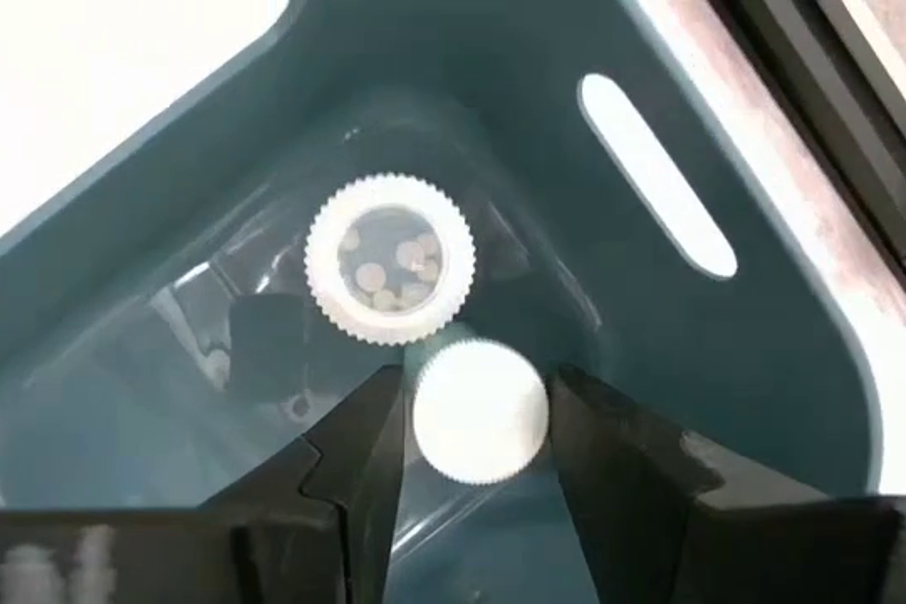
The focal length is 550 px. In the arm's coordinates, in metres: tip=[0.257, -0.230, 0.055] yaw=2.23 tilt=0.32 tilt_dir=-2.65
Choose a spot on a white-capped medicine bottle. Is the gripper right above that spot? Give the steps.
White-capped medicine bottle: at (477, 416)
Spot straight below the gripper: (486, 394)
Gap right in the picture ≈ -0.004 m
Gap up in the picture ≈ 0.000 m
Picture right, in the arm's axes = (cos(yaw), sin(yaw)) = (cos(2.23), sin(2.23)) = (-0.612, 0.790)
Picture up, in the arm's axes = (-sin(yaw), cos(yaw)) = (-0.790, -0.612)
Move = gap right × picture right + gap up × picture up = -0.004 × (-0.612, 0.790) + 0.000 × (-0.790, -0.612) = (0.002, -0.003) m
Target = tip + move = (0.257, -0.230) + (0.002, -0.003) = (0.259, -0.233) m
Length of the move = √(0.002² + (-0.003)²) = 0.004 m
Lined up (within 0.02 m)? 0.004 < 0.02, so yes
